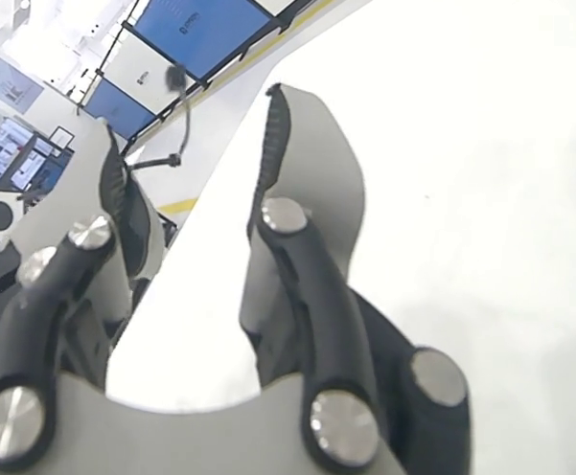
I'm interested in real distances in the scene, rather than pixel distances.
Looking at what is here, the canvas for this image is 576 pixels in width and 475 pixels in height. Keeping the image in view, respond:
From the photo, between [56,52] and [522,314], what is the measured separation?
807.8cm

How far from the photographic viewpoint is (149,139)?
13.342 feet

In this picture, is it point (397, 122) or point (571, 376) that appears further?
point (397, 122)

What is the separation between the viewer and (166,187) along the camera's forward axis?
2.847 meters

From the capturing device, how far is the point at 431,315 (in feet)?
0.844

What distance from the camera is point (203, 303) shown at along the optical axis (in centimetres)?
44.7

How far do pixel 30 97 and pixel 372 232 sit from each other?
486.6 cm

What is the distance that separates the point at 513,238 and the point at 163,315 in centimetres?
36.4

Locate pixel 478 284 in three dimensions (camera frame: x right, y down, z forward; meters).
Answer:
(0.089, 0.017, 0.246)

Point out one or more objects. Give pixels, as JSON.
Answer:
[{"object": "zip tie", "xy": [173, 79]}]

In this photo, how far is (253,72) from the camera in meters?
2.685

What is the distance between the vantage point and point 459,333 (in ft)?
0.794

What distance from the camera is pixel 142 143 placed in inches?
167.44

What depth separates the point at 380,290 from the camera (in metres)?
0.289

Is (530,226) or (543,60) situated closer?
(530,226)

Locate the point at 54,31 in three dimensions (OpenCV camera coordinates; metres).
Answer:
(-4.021, -3.587, 6.353)

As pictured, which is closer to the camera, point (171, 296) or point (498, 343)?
point (498, 343)

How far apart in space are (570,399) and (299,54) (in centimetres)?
51.4
